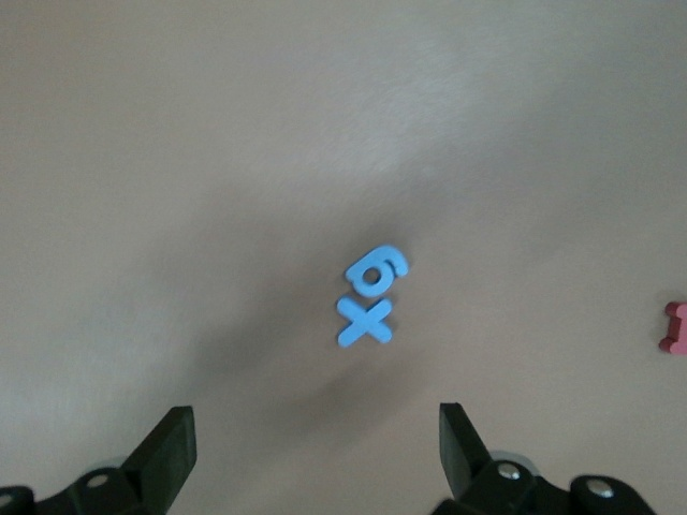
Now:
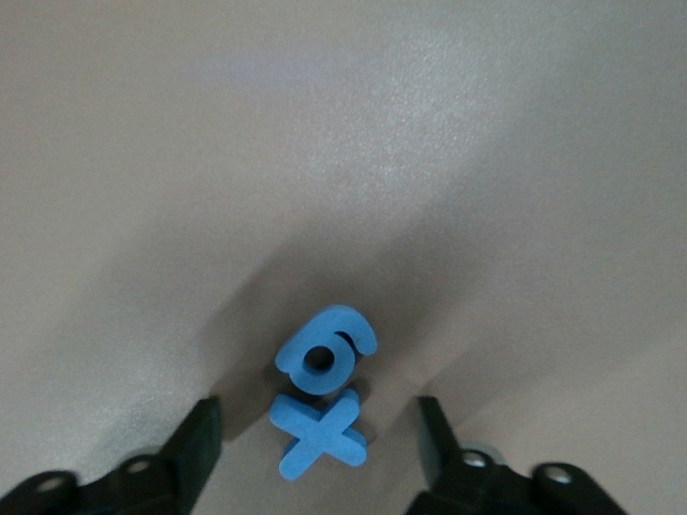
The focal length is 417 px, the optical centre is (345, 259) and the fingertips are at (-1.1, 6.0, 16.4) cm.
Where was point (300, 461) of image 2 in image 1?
[351, 336]
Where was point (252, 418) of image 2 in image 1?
[324, 308]
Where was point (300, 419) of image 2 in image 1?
[354, 310]
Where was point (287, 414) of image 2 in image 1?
[346, 307]
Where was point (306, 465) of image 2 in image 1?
[354, 338]
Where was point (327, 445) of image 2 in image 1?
[369, 328]
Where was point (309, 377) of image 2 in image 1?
[365, 285]
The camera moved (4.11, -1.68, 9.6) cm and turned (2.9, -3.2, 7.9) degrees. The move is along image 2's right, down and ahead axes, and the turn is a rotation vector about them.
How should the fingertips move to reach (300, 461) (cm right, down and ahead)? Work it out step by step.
Match in image 1: (351, 336)
Lens distortion: small
Corrected for the turn = (351, 336) rotated by (-2.9, 3.2, -7.9) degrees = (387, 355)
Parallax in y = 355 - 461 = -106 px
Pixels from centre = 355 - 259 = 96 px
Depth = (focal length × move down - pixels from centre × move ahead) / parallax = (417 × (-1.68) - 96 × 9.6) / (-106) = (-700.56 - 921.6) / (-106) = -1622.16 / (-106) = 15.3 cm
Right of the camera = (x - centre x) × depth / focal length = (300 - 345) × 15.3 / 417 = -1.7 cm
Down from the camera = (y - centre y) × depth / focal length = (461 - 259) × 15.3 / 417 = 7.4 cm
From the fingertips = (right, down, depth) - fingertips = (-1.7, 7.4, 15.3) - (-1.1, 6.0, 16.4) = (-0.6, 1.4, -1.1) cm
If I closed now, would that point be between the fingertips? maybe
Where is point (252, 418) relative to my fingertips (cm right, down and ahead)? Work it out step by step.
Match in image 1: (324, 308)
Lens distortion: small
Corrected for the turn = (324, 308) rotated by (-2.9, 3.2, -7.9) degrees = (356, 330)
Parallax in x = 356 - 252 = 104 px
Pixels from centre = 356 - 345 = 11 px
Depth = (focal length × move right - pixels from centre × move ahead) / parallax = (417 × 4.11 - 11 × 9.6) / 104 = (1713.87 - 105.6) / 104 = 1608.27 / 104 = 15.5 cm
Right of the camera = (x - centre x) × depth / focal length = (252 - 345) × 15.5 / 417 = -3.5 cm
Down from the camera = (y - centre y) × depth / focal length = (418 - 259) × 15.5 / 417 = 5.9 cm
From the fingertips = (right, down, depth) - fingertips = (-3.5, 5.9, 15.5) - (-1.1, 6.0, 16.4) = (-2.4, -0.1, -0.9) cm
If I closed now, would that point be between the fingertips? maybe
